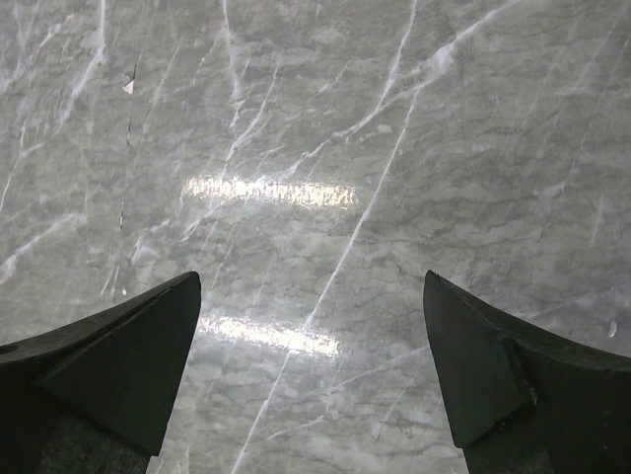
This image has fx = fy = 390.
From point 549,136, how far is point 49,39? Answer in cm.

38.8 cm

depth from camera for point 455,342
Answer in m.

0.111 m

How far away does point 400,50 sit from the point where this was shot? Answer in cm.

24.6 cm

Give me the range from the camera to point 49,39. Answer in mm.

321 mm

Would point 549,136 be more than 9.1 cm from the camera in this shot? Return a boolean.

True

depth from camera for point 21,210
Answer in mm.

329 mm

